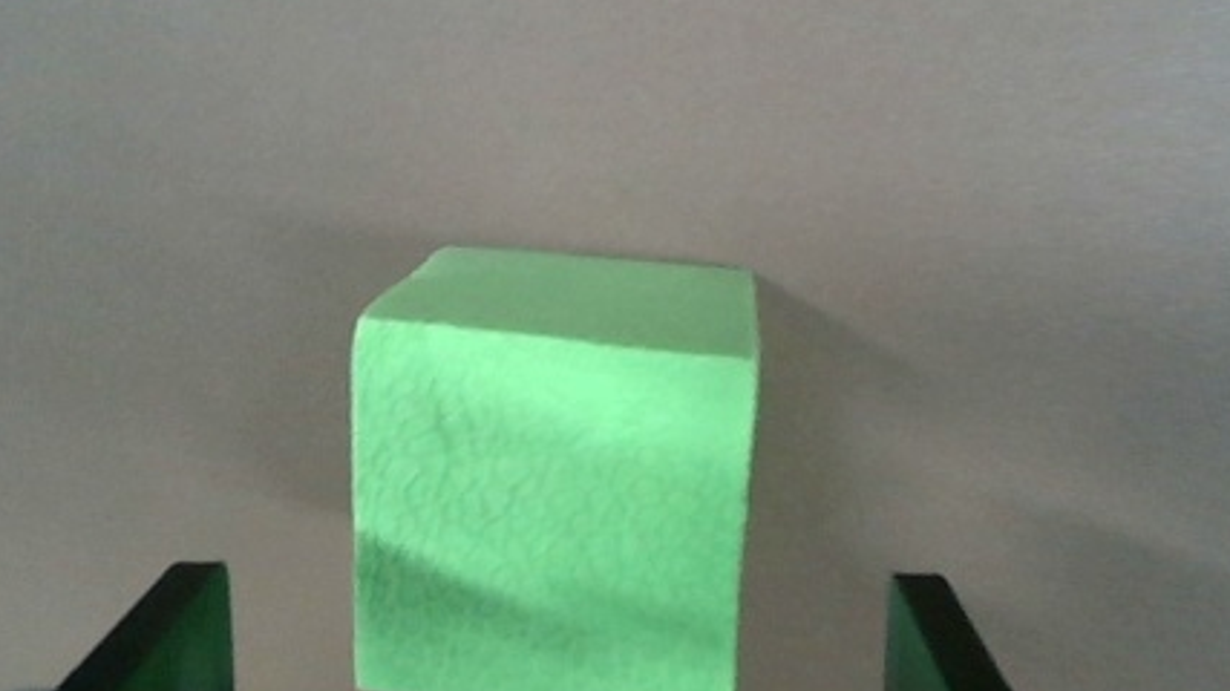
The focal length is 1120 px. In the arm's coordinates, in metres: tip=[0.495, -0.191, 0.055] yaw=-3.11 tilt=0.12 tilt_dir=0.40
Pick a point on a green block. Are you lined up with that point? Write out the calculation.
Green block: at (548, 485)
Going straight down, the gripper lands at: (562, 622)
Offset right in the image ~ -0.001 m
Offset up in the image ~ 0.022 m
Image right, in the arm's axes = (cos(yaw), sin(yaw)) = (cos(-3.11), sin(-3.11)) = (-1.000, -0.032)
Image up, in the arm's axes = (-sin(yaw), cos(yaw)) = (0.032, -1.000)
Move = offset right * image right + offset up * image up = -0.001 * (-1.000, -0.032) + 0.022 * (0.032, -1.000) = (0.002, -0.022) m
New position = tip + move = (0.495, -0.191) + (0.002, -0.022) = (0.497, -0.213) m
Length of the move = sqrt(0.002**2 + (-0.022)**2) = 0.022 m
Lined up (within 0.02 m)? 0.022 >= 0.02, so no
